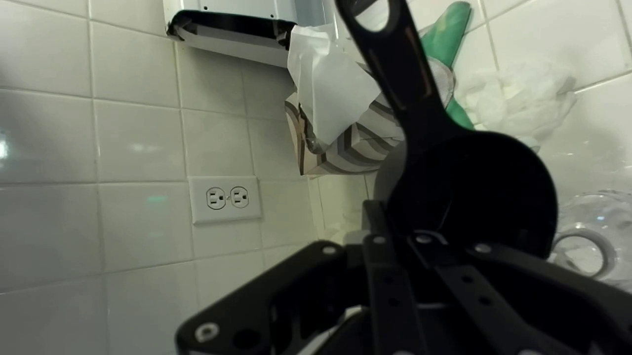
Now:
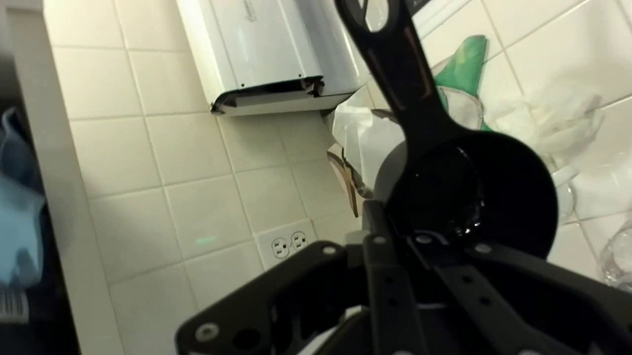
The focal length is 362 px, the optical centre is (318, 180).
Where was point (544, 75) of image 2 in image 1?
[522, 51]
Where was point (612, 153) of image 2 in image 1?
[575, 141]
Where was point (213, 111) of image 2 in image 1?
[170, 34]
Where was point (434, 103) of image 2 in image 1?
on the gripper
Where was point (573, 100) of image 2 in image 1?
[547, 78]
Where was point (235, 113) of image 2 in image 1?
[195, 43]
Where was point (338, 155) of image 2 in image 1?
[295, 104]
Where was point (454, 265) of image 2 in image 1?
on the gripper
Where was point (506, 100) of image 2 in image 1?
[480, 75]
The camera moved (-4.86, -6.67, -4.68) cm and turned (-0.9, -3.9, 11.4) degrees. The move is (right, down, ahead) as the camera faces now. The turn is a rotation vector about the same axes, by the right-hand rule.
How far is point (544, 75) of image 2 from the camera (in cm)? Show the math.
Same point in image 1: (522, 51)
Lens distortion: small
Corrected for the turn = (522, 51) rotated by (0.9, 3.9, -11.4) degrees = (525, -3)
Shift in y = -3 - 75 = -78 px
Pixels from centre = -3 - 180 = -183 px
Depth = (focal length * move down - pixels from centre * move ahead) / shift = (362 * (-6.67) - (-183) * (-4.68)) / (-78) = (-2414.54 - 856.44) / (-78) = -3270.98 / (-78) = 41.9 cm
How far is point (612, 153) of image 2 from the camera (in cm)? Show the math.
Same point in image 1: (575, 141)
Lens distortion: small
Corrected for the turn = (575, 141) rotated by (0.9, 3.9, -11.4) degrees = (600, 78)
Shift in y = 78 - 153 = -75 px
Pixels from centre = 78 - 180 = -102 px
Depth = (focal length * move down - pixels from centre * move ahead) / shift = (362 * (-6.67) - (-102) * (-4.68)) / (-75) = (-2414.54 - 477.36) / (-75) = -2891.9 / (-75) = 38.6 cm
